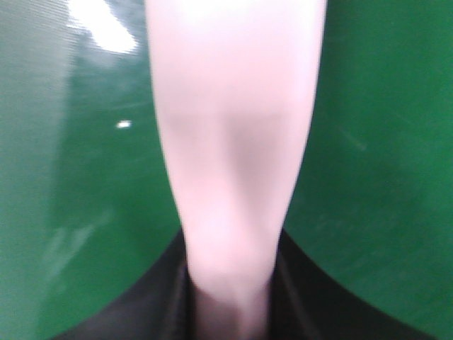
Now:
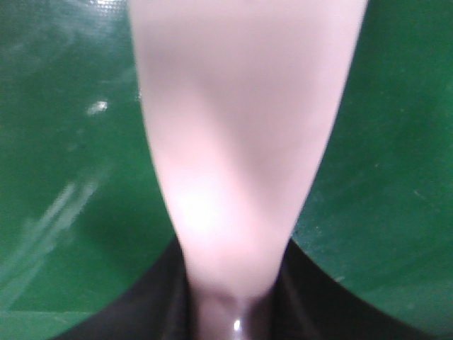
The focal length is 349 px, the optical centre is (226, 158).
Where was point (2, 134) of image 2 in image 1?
[115, 215]
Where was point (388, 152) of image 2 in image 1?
[381, 244]
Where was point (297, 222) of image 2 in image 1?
hidden
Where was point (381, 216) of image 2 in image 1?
[376, 290]
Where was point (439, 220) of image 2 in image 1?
[419, 296]
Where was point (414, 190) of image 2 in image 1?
[400, 272]
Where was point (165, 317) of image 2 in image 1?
on the gripper
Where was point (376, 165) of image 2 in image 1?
[373, 252]
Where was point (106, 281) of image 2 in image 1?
hidden
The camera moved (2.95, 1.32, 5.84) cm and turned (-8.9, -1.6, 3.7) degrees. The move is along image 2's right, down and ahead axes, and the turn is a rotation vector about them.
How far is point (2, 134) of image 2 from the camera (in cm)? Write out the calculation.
In image 1: (115, 215)
Lens distortion: small
Without the rotation = (115, 215) rotated by (8.9, 1.6, -3.7) degrees = (129, 167)
Shift in x = 129 − 2 = 127 px
Pixels from centre = 129 − 226 = -97 px
Depth = (focal length × move right − pixels from centre × move ahead) ÷ shift = (349 × 2.95 − (-97) × 5.84) ÷ 127 = (1029.55 − (-566.48)) ÷ 127 = 1596.03 ÷ 127 = 12.6 cm
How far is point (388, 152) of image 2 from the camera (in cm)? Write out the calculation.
In image 1: (381, 244)
Lens distortion: small
Without the rotation = (381, 244) rotated by (8.9, 1.6, -3.7) degrees = (392, 179)
Shift in y = 179 − 152 = 27 px
Pixels from centre = 179 − 158 = 21 px
Depth = (focal length × move down − pixels from centre × move ahead) ÷ shift = (349 × 1.32 − 21 × 5.84) ÷ 27 = (460.68 − 122.64) ÷ 27 = 338.04 ÷ 27 = 12.5 cm
